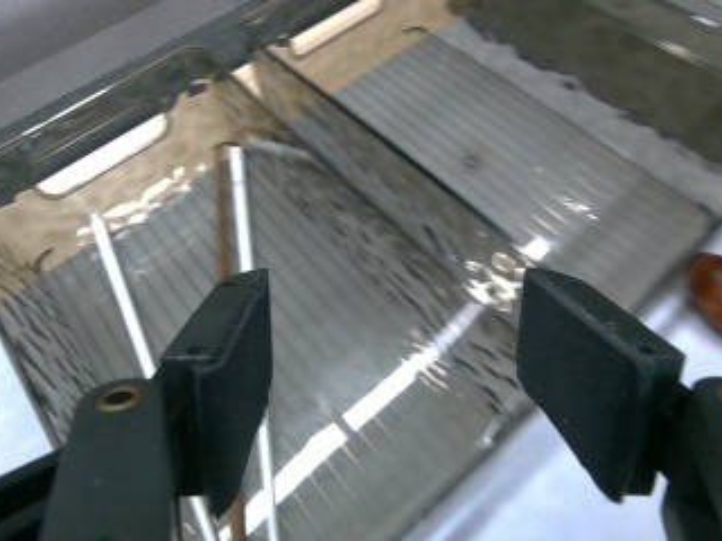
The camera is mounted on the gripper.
Give the depth of the spot at (506, 375) relative to the camera.
1: 0.139 metres 2: 0.248 metres 3: 0.078 metres 4: 0.044 metres
=> 2
Give the depth of the spot at (599, 111) relative to the camera.
1: 0.213 metres 2: 0.316 metres
=> 2
Give the depth of the spot at (511, 107) relative to the camera.
1: 0.340 metres 2: 2.765 metres 3: 0.684 metres 4: 1.375 metres
=> 1
